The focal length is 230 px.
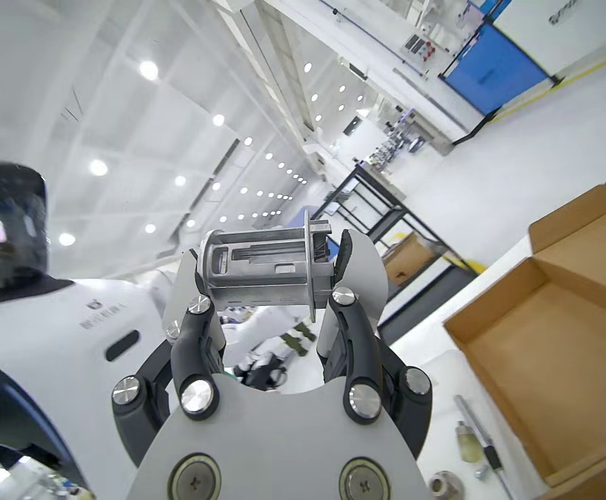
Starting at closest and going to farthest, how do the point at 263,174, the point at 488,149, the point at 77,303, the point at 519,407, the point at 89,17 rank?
the point at 519,407 → the point at 77,303 → the point at 89,17 → the point at 488,149 → the point at 263,174

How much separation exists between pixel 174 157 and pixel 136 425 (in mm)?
3950

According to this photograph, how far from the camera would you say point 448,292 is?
3.824ft

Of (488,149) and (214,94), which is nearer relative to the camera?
(488,149)

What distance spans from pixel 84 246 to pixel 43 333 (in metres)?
3.972

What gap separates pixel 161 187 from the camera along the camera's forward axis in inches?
143.01

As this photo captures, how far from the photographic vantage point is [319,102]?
4.864m

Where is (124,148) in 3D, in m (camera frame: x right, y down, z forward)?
(-2.010, -1.001, 2.724)

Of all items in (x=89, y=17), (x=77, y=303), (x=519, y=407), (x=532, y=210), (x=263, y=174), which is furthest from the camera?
(x=263, y=174)

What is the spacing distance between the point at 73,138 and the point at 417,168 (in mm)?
5076

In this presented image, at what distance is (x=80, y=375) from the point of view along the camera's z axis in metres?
0.297

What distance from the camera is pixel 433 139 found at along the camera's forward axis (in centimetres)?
381.7

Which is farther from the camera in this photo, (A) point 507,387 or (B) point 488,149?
(B) point 488,149

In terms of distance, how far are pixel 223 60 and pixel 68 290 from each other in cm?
347.1

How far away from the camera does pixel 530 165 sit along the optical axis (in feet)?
5.476

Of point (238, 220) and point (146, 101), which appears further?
point (238, 220)

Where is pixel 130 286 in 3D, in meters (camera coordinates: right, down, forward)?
(-0.324, 0.110, 0.454)

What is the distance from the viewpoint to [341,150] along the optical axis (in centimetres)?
507.8

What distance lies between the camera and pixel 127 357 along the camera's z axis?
35.5 centimetres

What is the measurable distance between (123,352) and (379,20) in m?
4.230

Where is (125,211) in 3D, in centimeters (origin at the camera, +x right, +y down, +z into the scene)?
(-249.1, -30.5, 341.4)

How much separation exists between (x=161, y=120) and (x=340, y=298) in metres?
3.514

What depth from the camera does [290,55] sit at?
3.511 m
